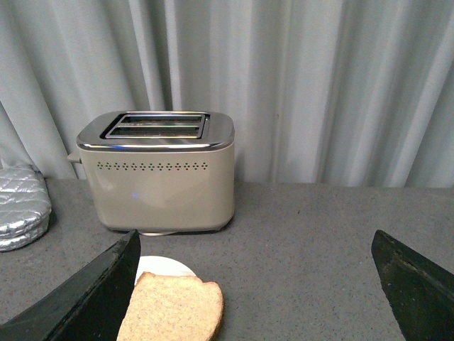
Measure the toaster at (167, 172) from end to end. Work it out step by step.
Physical size ≈ 23.5 cm
Endpoints: (85, 172), (233, 172)
Apparent size = 233 − 85 = 148 px
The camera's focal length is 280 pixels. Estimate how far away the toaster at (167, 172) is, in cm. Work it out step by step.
Distance = focal length × physical size / apparent size = 280 × 23.5 / 148 = 44.5 cm
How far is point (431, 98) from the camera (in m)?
0.536
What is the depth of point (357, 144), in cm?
61.4
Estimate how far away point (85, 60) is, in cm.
52.8
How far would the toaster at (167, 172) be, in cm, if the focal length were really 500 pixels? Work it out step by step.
Distance = focal length × physical size / apparent size = 500 × 23.5 / 148 = 79.4 cm
